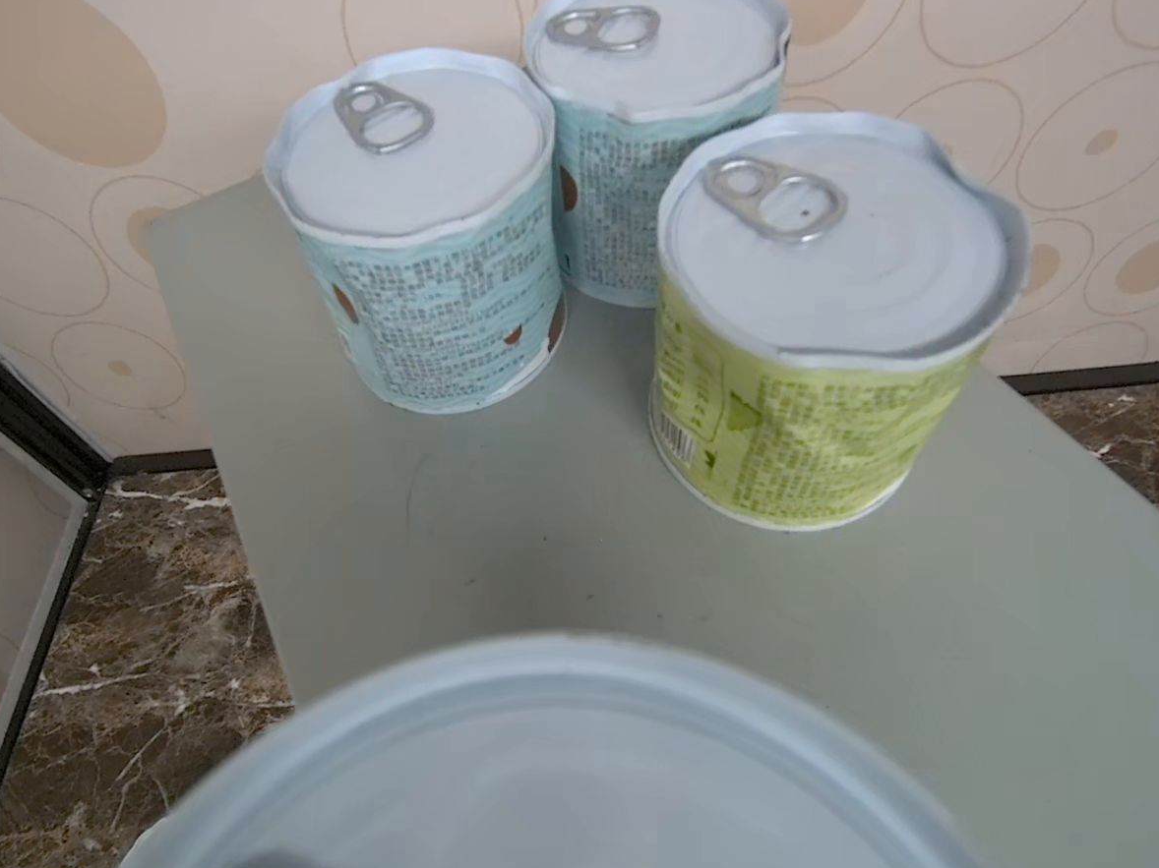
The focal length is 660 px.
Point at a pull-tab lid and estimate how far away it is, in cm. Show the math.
Location: (657, 40)
Endpoints: (525, 46), (789, 33)
Size in pixels = sqrt((789 - 525)^2 + (46 - 33)^2) = 264 px
Real size ≈ 7.4 cm
Depth = focal length * real size / size in pixels = 660 * 7.4 / 264 = 18.5 cm
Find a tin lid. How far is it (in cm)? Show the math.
Location: (841, 253)
Endpoints: (661, 235), (1027, 245)
Size in pixels = sqrt((1027 - 661)^2 + (245 - 235)^2) = 366 px
Real size ≈ 7.4 cm
Depth = focal length * real size / size in pixels = 660 * 7.4 / 366 = 13.3 cm
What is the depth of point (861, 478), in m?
0.157
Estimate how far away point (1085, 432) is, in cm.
58.3
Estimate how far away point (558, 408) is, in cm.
20.0
